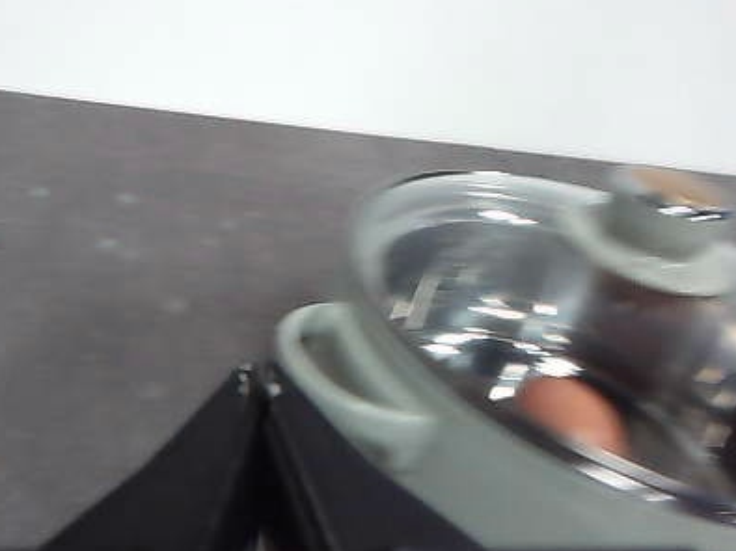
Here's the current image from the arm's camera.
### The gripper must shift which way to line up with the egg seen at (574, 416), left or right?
Right

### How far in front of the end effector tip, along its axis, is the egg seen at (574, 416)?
Approx. 20.9 cm

